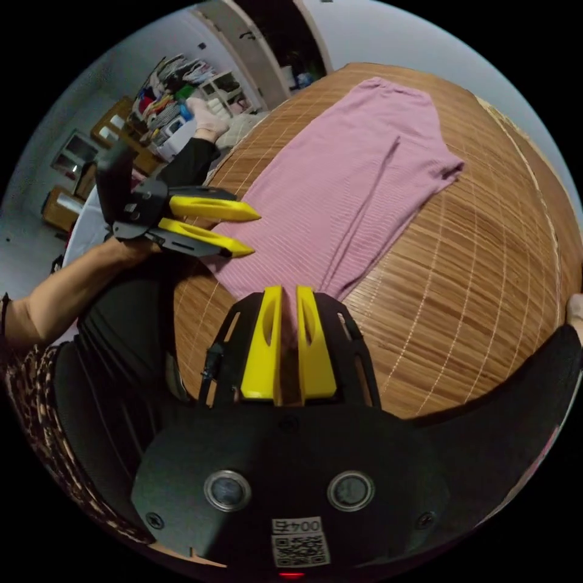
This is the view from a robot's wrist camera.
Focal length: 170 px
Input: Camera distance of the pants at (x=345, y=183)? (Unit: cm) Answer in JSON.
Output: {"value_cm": 20.4}
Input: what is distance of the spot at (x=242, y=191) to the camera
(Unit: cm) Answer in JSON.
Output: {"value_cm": 28.8}
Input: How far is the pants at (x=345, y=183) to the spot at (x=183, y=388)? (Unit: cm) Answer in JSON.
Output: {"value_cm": 45.9}
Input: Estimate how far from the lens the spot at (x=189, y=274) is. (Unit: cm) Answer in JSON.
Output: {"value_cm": 29.4}
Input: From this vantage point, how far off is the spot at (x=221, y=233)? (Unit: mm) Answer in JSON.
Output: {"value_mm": 258}
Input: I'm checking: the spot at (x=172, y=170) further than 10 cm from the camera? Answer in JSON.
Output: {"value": true}
